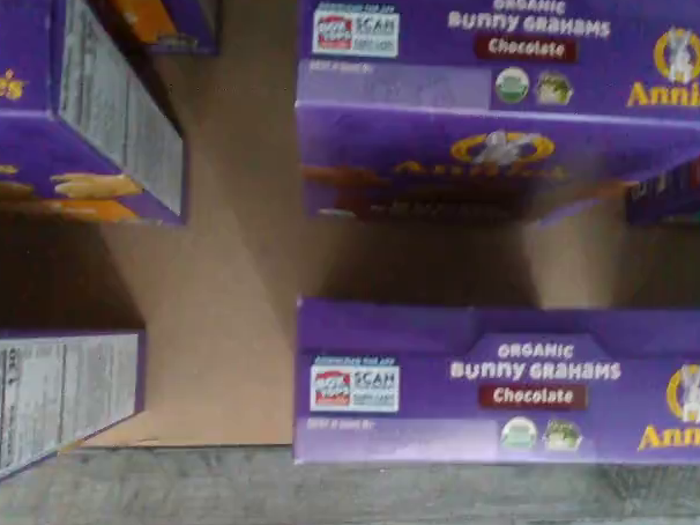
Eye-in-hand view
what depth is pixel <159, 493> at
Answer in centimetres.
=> Its depth is about 45.1cm.
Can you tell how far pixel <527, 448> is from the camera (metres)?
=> 0.195m.
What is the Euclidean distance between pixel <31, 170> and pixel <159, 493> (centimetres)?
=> My estimate is 26.5cm.
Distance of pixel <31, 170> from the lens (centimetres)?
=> About 25.9cm.
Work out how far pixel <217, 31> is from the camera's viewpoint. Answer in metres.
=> Estimated at 0.400m.
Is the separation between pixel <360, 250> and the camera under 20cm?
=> No.
